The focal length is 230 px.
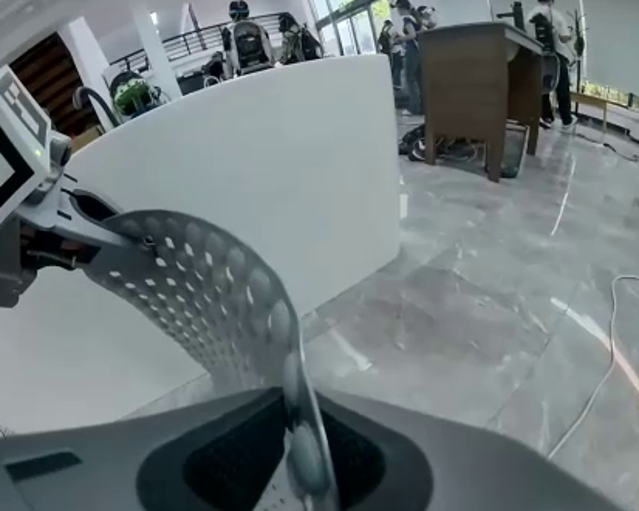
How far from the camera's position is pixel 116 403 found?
41.1cm

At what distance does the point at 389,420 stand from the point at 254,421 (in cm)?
5.0

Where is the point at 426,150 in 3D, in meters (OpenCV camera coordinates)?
(0.667, -0.647, 1.366)

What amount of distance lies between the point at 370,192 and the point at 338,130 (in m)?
0.18

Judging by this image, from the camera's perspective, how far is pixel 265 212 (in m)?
0.45

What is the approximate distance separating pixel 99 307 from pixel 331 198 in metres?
0.53

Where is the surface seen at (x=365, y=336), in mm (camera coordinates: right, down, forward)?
(118, 200, 565)

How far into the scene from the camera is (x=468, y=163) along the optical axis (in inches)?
52.22

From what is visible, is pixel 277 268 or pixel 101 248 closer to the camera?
pixel 101 248

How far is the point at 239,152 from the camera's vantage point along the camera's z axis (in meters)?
0.37

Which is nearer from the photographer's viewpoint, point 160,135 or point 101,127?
point 160,135

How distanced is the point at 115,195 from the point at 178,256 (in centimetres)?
25.5

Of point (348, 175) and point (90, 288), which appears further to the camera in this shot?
point (348, 175)

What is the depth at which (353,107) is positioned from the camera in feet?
1.50

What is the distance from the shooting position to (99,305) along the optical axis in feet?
1.06

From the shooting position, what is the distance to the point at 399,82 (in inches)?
132.89

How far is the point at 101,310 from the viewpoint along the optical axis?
327mm

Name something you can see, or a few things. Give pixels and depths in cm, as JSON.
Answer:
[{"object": "bathtub", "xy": [239, 180], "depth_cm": 39.5}]
